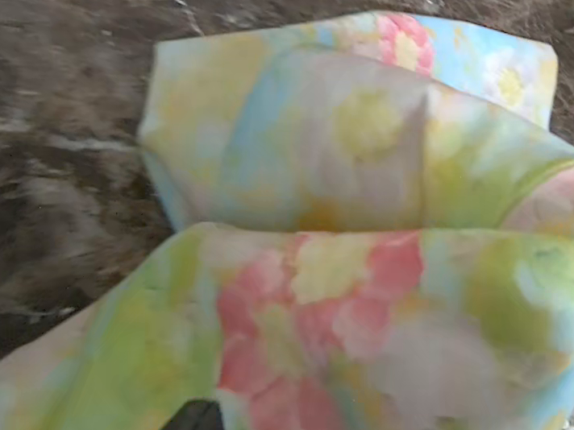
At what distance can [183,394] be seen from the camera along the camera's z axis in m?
0.162

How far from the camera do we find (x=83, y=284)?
0.735 feet

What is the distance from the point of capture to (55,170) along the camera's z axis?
0.746 ft

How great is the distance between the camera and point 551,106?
352 mm

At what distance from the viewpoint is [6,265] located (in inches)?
8.56

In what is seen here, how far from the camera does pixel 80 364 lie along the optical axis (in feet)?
0.580

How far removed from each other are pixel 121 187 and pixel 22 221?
0.107ft

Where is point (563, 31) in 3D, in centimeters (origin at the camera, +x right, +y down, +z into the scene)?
(21.6, -13.3, 37.7)

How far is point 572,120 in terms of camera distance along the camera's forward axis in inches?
14.12

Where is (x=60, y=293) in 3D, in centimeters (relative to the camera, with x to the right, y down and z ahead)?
(-7.4, 2.3, 22.1)

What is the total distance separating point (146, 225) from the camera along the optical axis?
23.6 centimetres

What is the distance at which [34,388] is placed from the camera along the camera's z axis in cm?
18.1

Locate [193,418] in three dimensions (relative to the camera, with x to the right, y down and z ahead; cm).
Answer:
(-1.3, 3.0, 9.9)

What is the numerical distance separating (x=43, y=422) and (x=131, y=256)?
0.068 m
